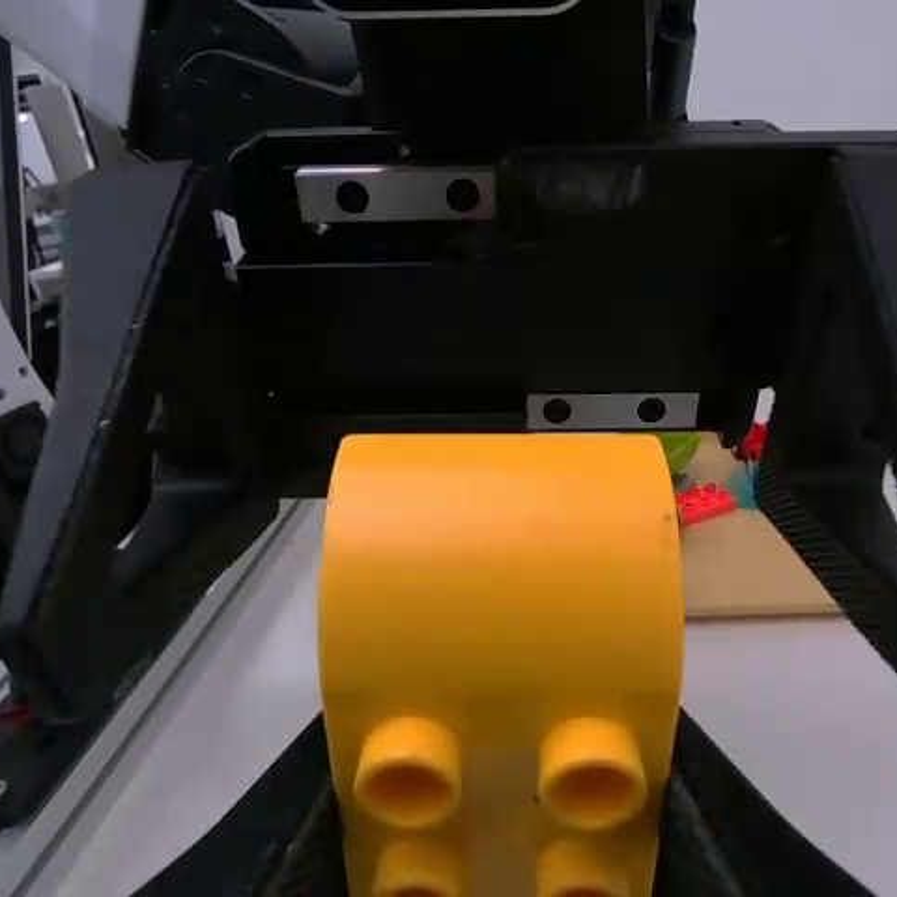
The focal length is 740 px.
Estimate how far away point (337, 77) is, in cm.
19.8
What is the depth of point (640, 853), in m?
0.07
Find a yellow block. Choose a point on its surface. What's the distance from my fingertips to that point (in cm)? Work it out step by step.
Where the fingertips would meet: at (499, 726), depth ≈ 9.5 cm
Yellow block: at (501, 615), depth ≈ 6.1 cm
Forward = object depth − fingertip depth = 6.1 − 9.5 = -3.4 cm
Right of the fingertips ≈ 0.0 cm
Down from the fingertips ≈ -2.2 cm
Straight-line distance = √(forward² + right² + down²) = √((-3.4)² + 0.0² + (-2.2)²) = 4.0 cm
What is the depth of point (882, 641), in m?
0.09
